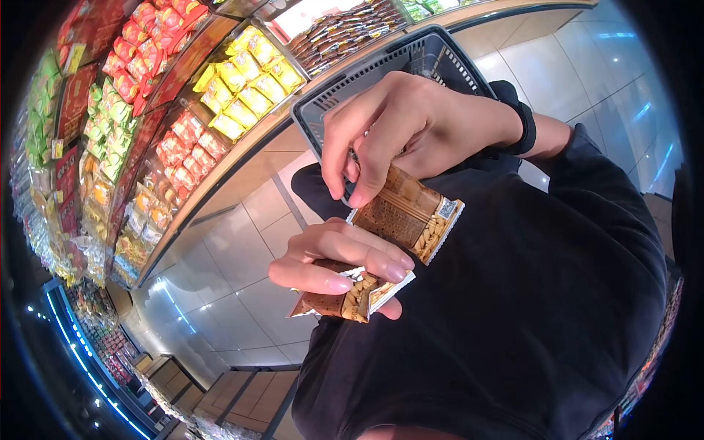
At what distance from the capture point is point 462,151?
0.14 metres

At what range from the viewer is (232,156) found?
2.128ft

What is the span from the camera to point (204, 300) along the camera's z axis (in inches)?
68.53

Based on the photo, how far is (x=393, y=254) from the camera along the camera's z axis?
157 millimetres

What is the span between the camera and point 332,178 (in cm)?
15.2

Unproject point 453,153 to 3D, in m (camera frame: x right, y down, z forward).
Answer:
(0.076, -0.047, 0.141)

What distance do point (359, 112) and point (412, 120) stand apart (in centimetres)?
3.3

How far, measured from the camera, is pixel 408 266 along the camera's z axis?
0.16 meters

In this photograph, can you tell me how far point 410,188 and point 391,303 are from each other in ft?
0.27

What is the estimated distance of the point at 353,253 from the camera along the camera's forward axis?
0.456 feet

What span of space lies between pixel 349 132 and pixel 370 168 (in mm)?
27

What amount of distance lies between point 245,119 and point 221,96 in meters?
0.10

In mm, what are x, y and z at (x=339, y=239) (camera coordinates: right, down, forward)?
(-4, 12, 144)

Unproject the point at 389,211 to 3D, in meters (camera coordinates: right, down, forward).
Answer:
(0.030, -0.006, 0.149)

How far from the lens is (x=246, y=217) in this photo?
1.39m

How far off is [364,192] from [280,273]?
7.6cm

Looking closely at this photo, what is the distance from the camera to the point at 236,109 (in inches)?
19.96
